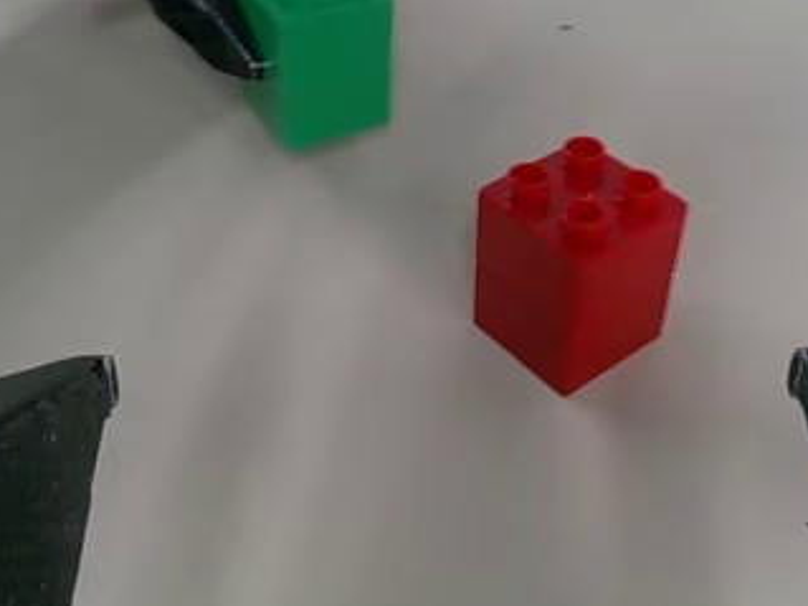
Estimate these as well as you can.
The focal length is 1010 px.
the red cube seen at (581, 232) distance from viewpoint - 0.19m
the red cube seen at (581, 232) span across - 0.05m
